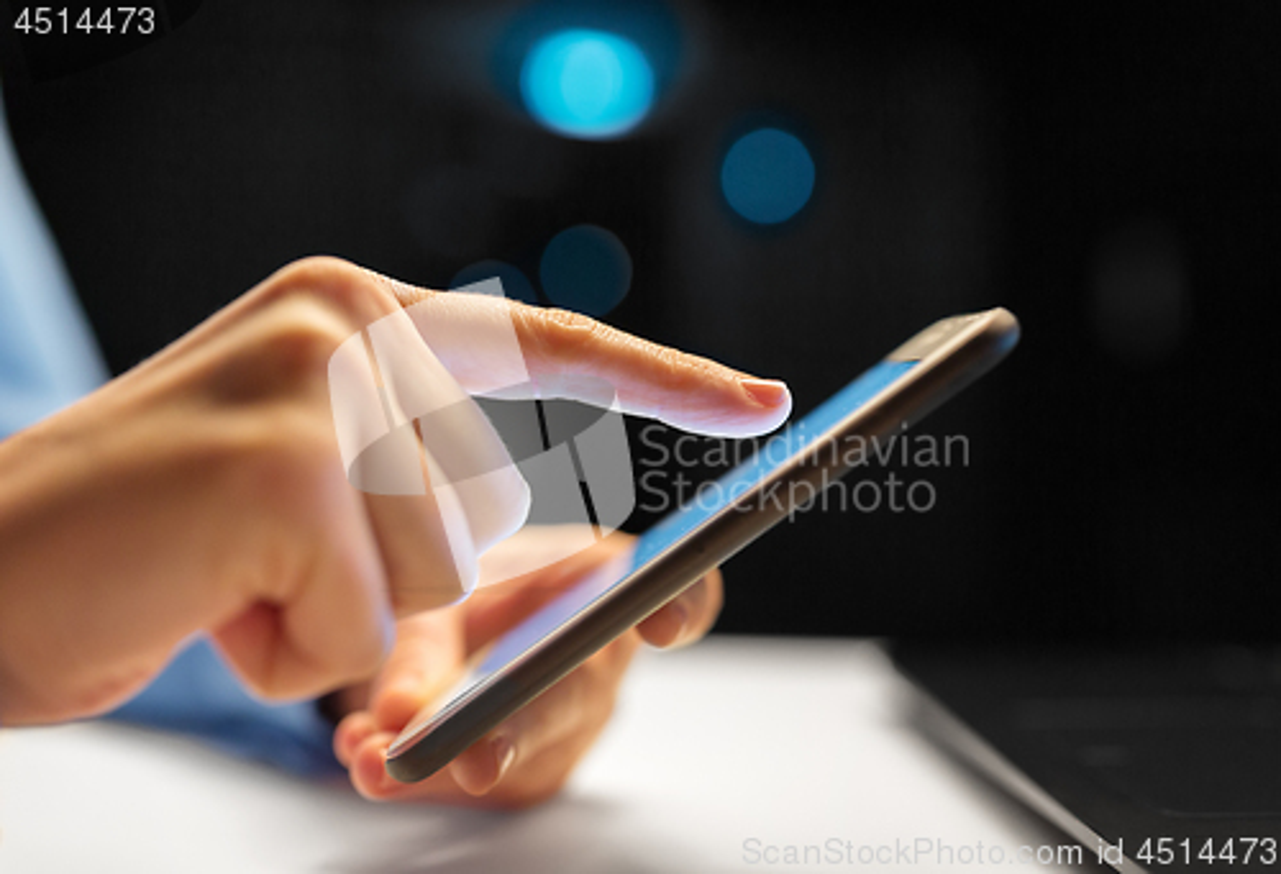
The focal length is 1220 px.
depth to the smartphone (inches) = 8
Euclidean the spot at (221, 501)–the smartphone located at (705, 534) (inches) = 3
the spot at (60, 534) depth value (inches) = 9
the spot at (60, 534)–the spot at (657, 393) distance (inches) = 4
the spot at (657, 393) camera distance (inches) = 9
